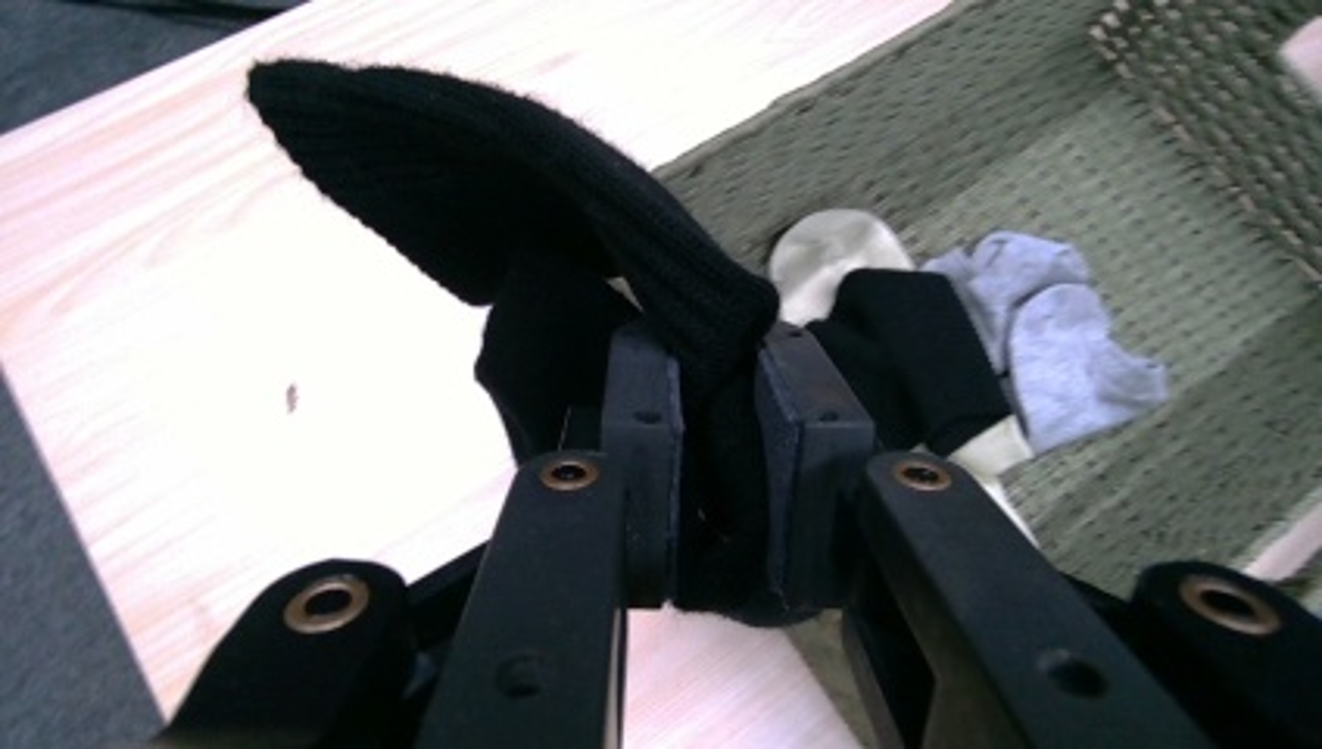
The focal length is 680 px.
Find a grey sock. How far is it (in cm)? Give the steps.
Position in the image: (1089, 385)
Endpoints: (1055, 289), (1105, 427)
Size in pixels = sqrt((1105 - 1055)**2 + (427 - 289)**2) = 147 px
Actual size ~ 7.7 cm
Distance from the camera = focal length * actual size / size in pixels = 680 * 7.7 / 147 = 35.6 cm
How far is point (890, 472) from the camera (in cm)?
7.7
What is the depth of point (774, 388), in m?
0.093
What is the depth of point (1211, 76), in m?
0.387
